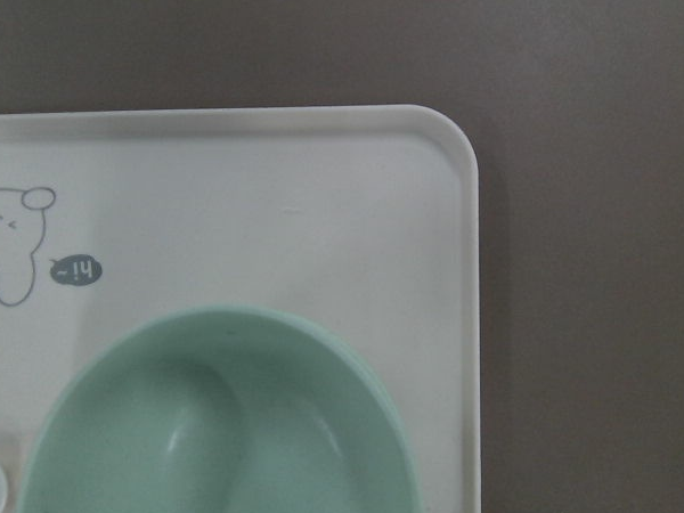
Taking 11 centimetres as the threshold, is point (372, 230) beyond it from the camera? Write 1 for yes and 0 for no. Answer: 1
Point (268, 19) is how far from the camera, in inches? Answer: It's about 10.9 inches away.
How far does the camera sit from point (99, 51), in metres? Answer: 0.285 metres, roughly.
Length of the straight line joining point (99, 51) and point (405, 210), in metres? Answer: They're about 0.186 metres apart.
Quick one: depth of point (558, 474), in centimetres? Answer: About 23.9 centimetres.
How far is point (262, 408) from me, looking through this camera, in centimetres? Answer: 23.5 centimetres or so.
